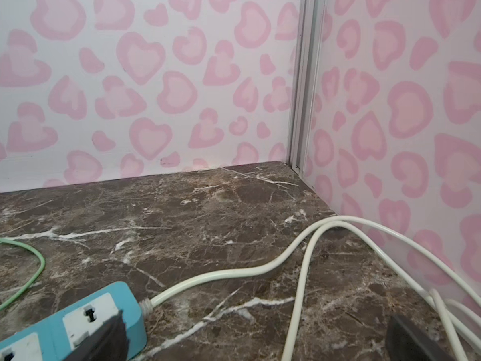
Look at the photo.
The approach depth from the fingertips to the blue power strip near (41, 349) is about 46 millimeters.
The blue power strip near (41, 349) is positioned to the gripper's left.
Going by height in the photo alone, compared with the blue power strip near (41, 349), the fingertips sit higher.
